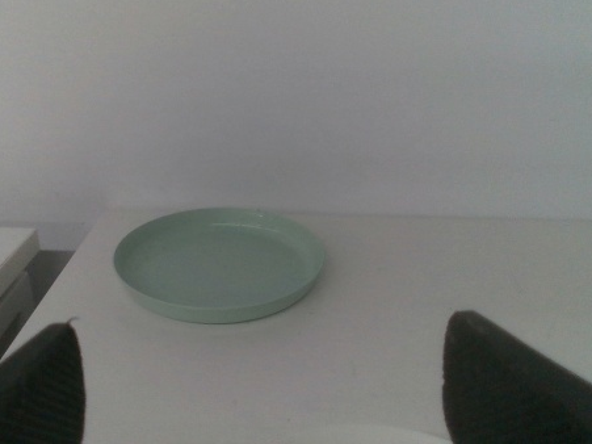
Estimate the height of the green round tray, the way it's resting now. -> 1.9 cm
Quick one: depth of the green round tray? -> 54.3 cm
